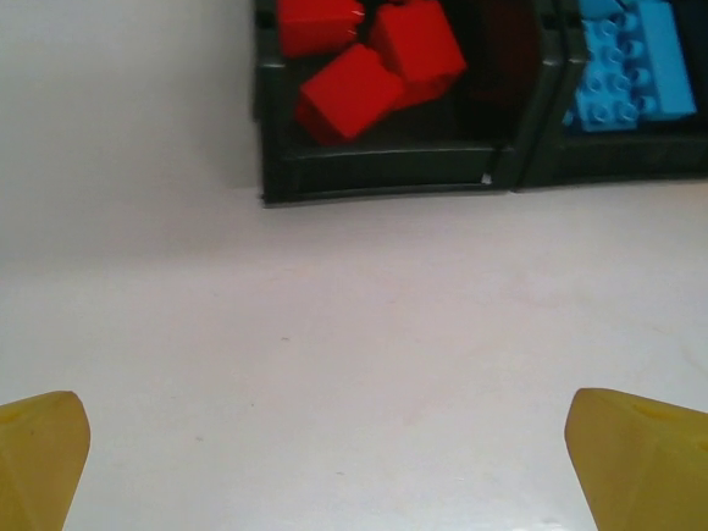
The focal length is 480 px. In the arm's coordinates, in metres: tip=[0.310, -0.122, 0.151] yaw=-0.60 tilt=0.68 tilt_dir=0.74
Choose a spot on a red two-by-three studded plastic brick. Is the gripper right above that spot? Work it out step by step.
Red two-by-three studded plastic brick: at (319, 21)
Going straight down, the gripper lands at: (273, 373)
Offset right in the image ≈ 0.017 m
Offset up in the image ≈ 0.161 m
Image right, in the arm's axes = (cos(yaw), sin(yaw)) = (cos(-0.60), sin(-0.60)) = (0.825, -0.565)
Image up, in the arm's axes = (-sin(yaw), cos(yaw)) = (0.565, 0.825)
Move = offset right × image right + offset up × image up = 0.017 × (0.825, -0.565) + 0.161 × (0.565, 0.825) = (0.105, 0.123) m
Target = tip + move = (0.310, -0.122) + (0.105, 0.123) = (0.415, 0.001) m
Length of the move = √(0.105² + 0.123²) = 0.162 m
Lined up (within 0.02 m)? 0.162 ≥ 0.02, so no
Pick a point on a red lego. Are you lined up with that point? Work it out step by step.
Red lego: at (354, 92)
Going straight down, the gripper lands at: (273, 373)
Offset right in the image ≈ 0.032 m
Offset up in the image ≈ 0.125 m
Image right, in the arm's axes = (cos(yaw), sin(yaw)) = (cos(-0.60), sin(-0.60)) = (0.825, -0.565)
Image up, in the arm's axes = (-sin(yaw), cos(yaw)) = (0.565, 0.825)
Move = offset right × image right + offset up × image up = 0.032 × (0.825, -0.565) + 0.125 × (0.565, 0.825) = (0.097, 0.085) m
Target = tip + move = (0.310, -0.122) + (0.097, 0.085) = (0.407, -0.037) m
Length of the move = √(0.097² + 0.085²) = 0.129 m
Lined up (within 0.02 m)? 0.129 ≥ 0.02, so no
